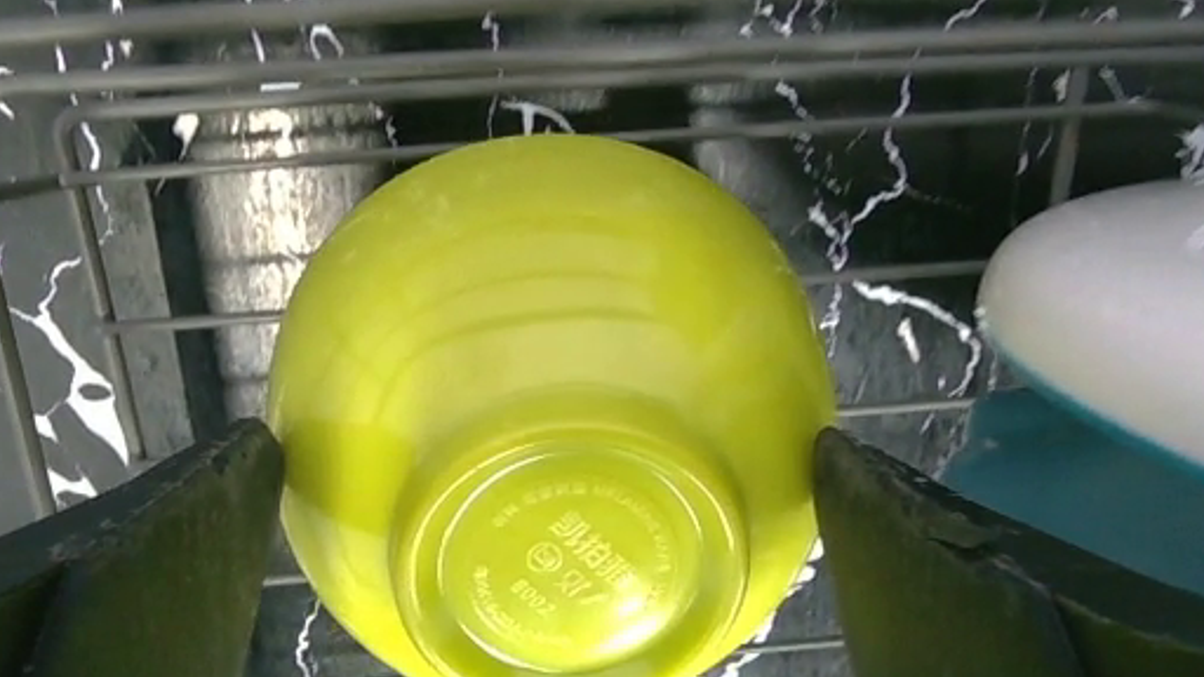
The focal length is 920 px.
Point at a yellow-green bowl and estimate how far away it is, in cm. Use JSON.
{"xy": [553, 396], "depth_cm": 12.1}
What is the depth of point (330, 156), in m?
0.193
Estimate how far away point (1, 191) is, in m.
0.191
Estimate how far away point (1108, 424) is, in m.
0.095
